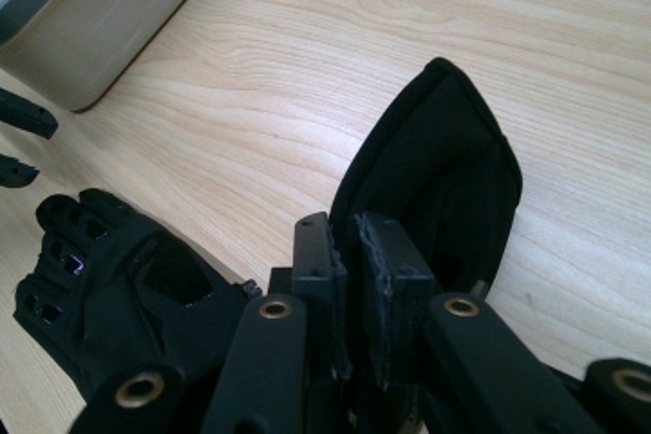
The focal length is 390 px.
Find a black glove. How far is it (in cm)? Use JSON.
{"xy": [125, 302], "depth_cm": 21.5}
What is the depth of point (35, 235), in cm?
28.2
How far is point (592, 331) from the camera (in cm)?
15.9
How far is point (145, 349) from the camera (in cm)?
20.0
